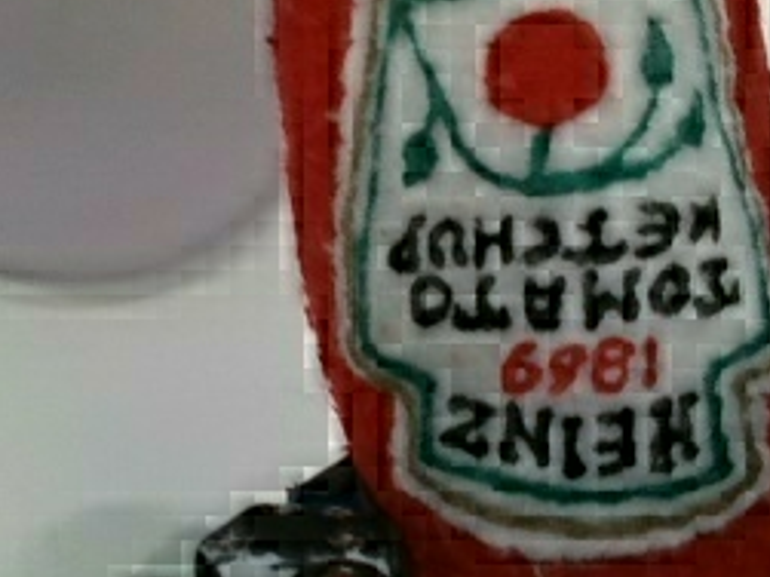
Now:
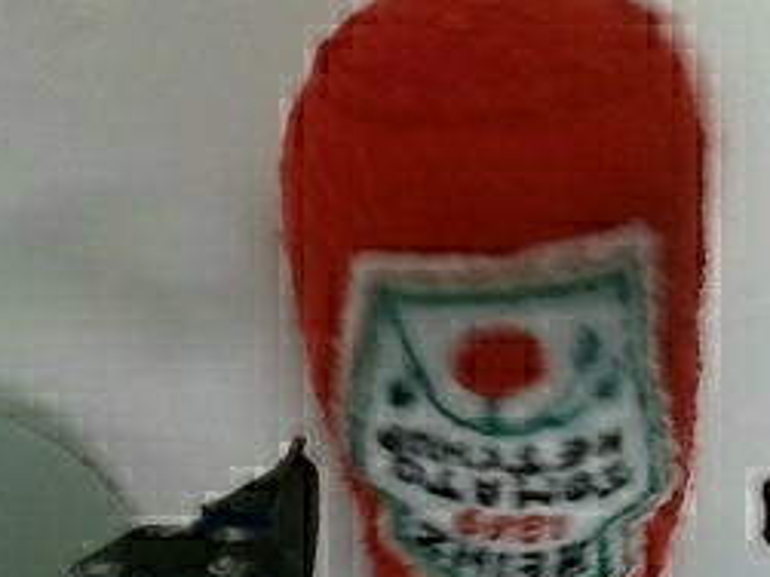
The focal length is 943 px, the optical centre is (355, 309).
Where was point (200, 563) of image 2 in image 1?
on the gripper
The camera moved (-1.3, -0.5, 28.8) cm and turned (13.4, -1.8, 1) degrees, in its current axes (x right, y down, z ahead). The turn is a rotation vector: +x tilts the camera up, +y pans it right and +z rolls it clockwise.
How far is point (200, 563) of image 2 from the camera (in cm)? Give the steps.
Same point in image 1: it moves with the camera, so can't triangulate
Depth by eye ≈ 11.5 cm
